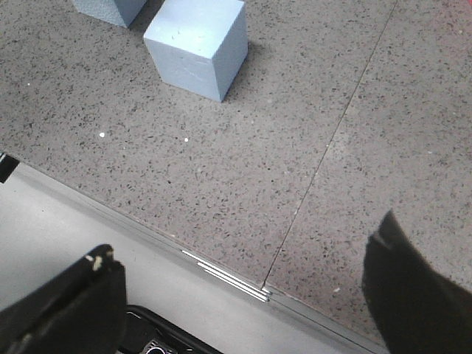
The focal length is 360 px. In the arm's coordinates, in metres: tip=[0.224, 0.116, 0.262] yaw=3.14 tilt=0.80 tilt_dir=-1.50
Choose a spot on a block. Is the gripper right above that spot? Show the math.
Block: pixel (195, 38)
Spot straight below the gripper: (271, 332)
Offset right in the image ≈ -0.036 m
Offset up in the image ≈ 0.183 m
Image right, in the arm's axes = (cos(yaw), sin(yaw)) = (cos(3.14), sin(3.14)) = (-1.000, 0.002)
Image up, in the arm's axes = (-sin(yaw), cos(yaw)) = (-0.002, -1.000)
Move = offset right × image right + offset up × image up = -0.036 × (-1.000, 0.002) + 0.183 × (-0.002, -1.000) = (0.036, -0.183) m
Goal = tip + move = (0.224, 0.116) + (0.036, -0.183) = (0.260, -0.067) m
Length of the move = √(0.036² + (-0.183)²) = 0.187 m
Lined up (within 0.02 m)? 0.187 ≥ 0.02, so no
